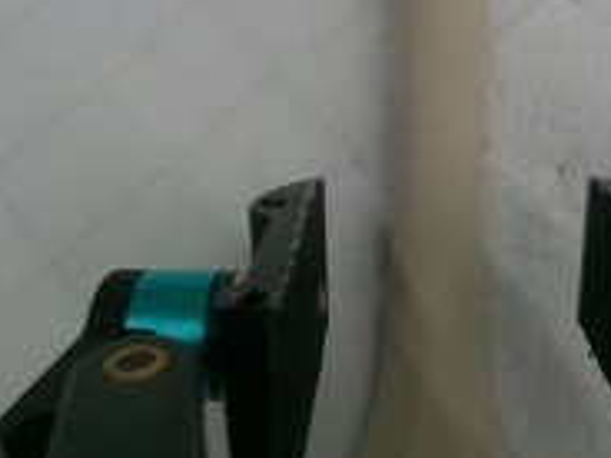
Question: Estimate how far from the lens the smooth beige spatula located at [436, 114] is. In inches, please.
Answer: About 4.7 in.

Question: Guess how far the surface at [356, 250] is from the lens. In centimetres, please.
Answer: About 11.6 cm.

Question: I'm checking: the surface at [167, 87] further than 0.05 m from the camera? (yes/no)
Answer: Yes.

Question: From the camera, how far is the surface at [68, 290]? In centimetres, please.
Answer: About 12.0 cm.

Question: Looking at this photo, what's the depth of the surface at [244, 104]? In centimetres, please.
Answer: About 12.3 cm.

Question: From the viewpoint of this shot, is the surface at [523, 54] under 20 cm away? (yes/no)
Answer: Yes.

